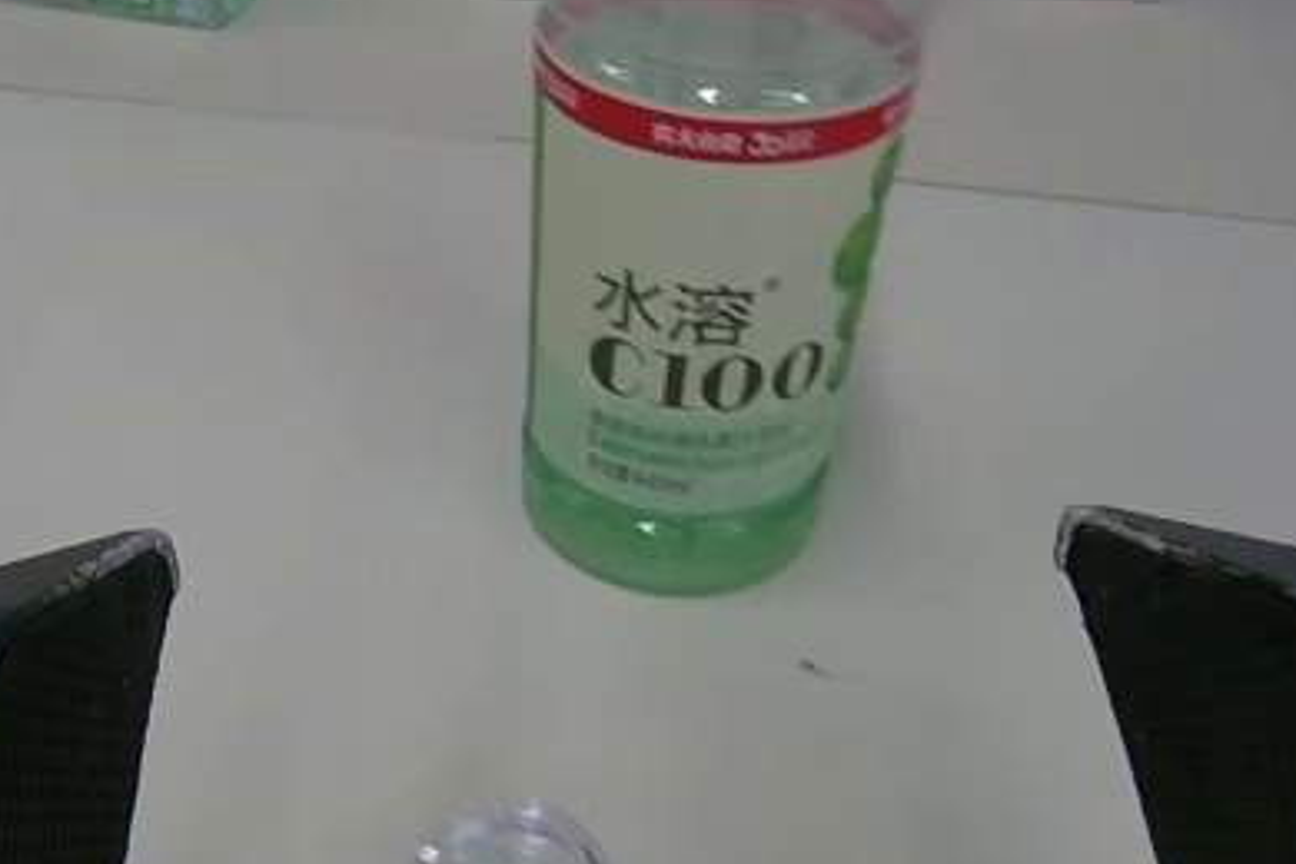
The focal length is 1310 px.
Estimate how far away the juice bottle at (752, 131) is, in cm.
20.9
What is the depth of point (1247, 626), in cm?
7.9
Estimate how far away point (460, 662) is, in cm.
23.3
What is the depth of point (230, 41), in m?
0.427
